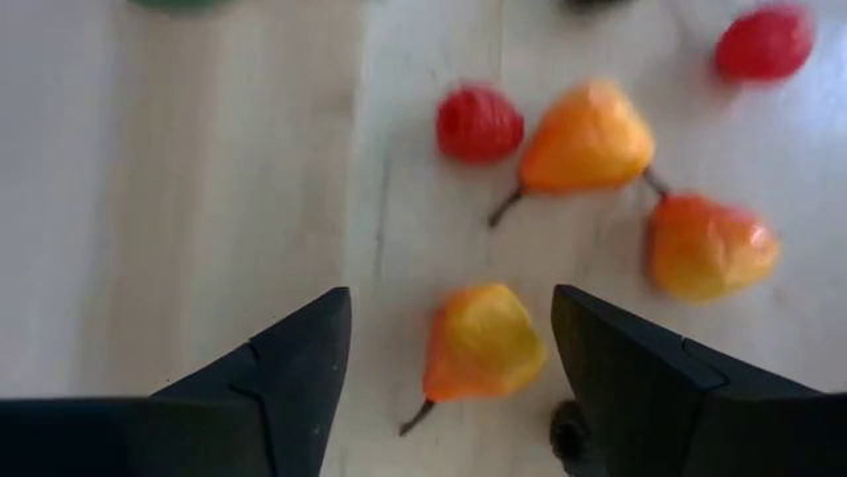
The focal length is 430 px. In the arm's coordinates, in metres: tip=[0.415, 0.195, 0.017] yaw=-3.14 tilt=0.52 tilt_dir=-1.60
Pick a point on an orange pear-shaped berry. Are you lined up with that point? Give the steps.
Orange pear-shaped berry: at (483, 341)
Going straight down, the gripper lands at: (463, 309)
Error right in the picture ≈ 0.004 m
Error up in the picture ≈ -0.007 m
Picture right, in the arm's axes = (cos(yaw), sin(yaw)) = (cos(-3.14), sin(-3.14)) = (-1.000, -0.002)
Picture up, in the arm's axes = (-sin(yaw), cos(yaw)) = (0.002, -1.000)
Move = error right × picture right + error up × picture up = 0.004 × (-1.000, -0.002) + (-0.007) × (0.002, -1.000) = (-0.004, 0.007) m
New position = tip + move = (0.415, 0.195) + (-0.004, 0.007) = (0.411, 0.202) m
Distance to move = √((-0.004)² + 0.007²) = 0.008 m
Lined up (within 0.02 m)? 0.008 < 0.02, so yes
